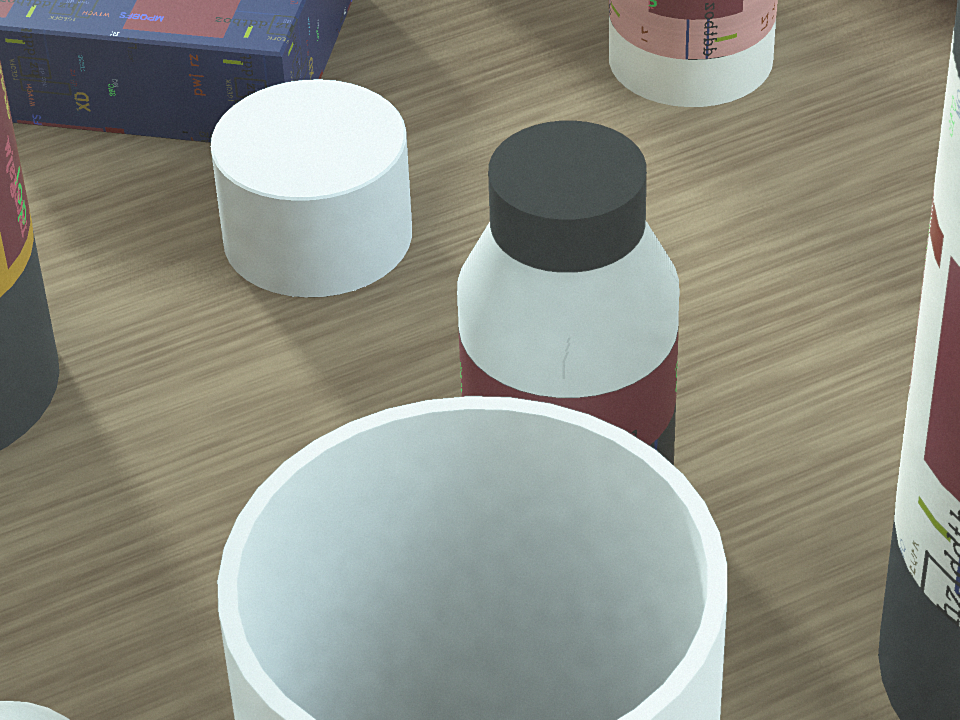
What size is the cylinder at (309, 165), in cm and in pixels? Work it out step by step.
Real size: about 5.4 cm
Endpoints: (304, 80), (318, 296)
Size in pixels = sqrt((318 - 304)^2 + (296 - 80)^2) = 216 px
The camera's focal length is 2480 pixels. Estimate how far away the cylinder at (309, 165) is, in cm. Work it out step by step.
Depth = focal length * real size / size in pixels = 2480 * 5.4 / 216 = 62.0 cm
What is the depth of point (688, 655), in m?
0.374
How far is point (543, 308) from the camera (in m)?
0.471
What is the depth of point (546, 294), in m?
0.470
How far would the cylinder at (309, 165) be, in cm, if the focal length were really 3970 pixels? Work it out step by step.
Depth = focal length * real size / size in pixels = 3970 * 5.4 / 216 = 99.2 cm
